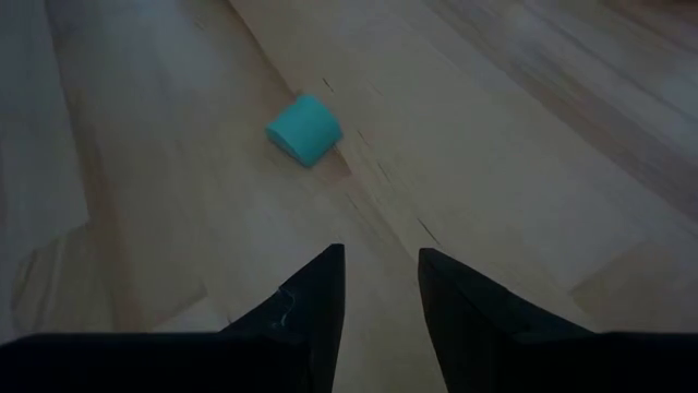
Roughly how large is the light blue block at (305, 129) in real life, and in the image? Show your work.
Real size ~ 3.2 cm
Edges: (285, 149), (327, 109)
Size in the image = sqrt((327 - 285)**2 + (149 - 109)**2) = 58 px
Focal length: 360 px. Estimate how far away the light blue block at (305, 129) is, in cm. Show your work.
Depth = focal length * real size / size in the image = 360 * 3.2 / 58 = 19.9 cm
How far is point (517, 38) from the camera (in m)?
0.224
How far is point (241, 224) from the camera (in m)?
0.188
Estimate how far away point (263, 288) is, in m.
0.170
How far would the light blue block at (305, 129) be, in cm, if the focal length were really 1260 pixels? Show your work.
Depth = focal length * real size / size in the image = 1260 * 3.2 / 58 = 69.5 cm
